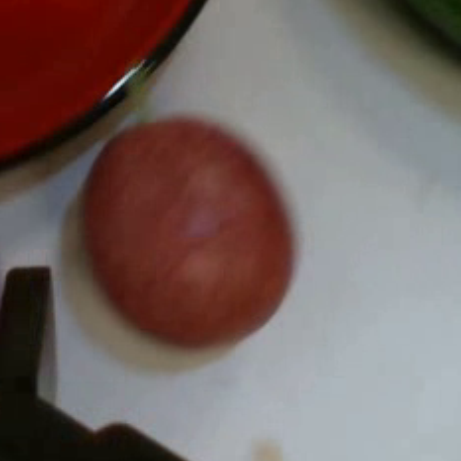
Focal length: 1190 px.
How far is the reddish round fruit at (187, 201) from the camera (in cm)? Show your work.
Actual size ≈ 6.3 cm
Edge pixels: (187, 119), (187, 345)
Apparent size = 345 - 119 = 226 px
Depth = focal length · actual size / apparent size = 1190 · 6.3 / 226 = 33.2 cm
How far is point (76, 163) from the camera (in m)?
0.390
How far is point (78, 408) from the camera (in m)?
0.363
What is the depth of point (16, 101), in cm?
38.9
